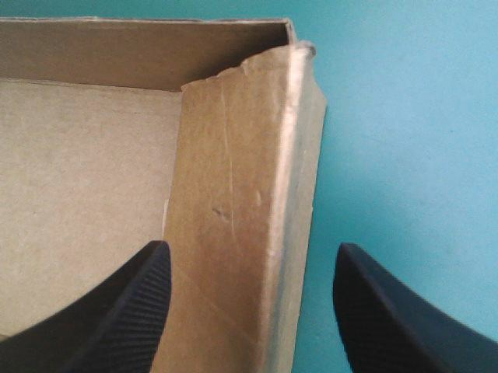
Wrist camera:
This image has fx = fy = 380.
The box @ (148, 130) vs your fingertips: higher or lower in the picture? higher
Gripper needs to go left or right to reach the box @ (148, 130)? left
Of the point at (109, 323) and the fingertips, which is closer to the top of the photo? the fingertips
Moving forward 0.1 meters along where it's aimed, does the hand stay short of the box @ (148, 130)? yes
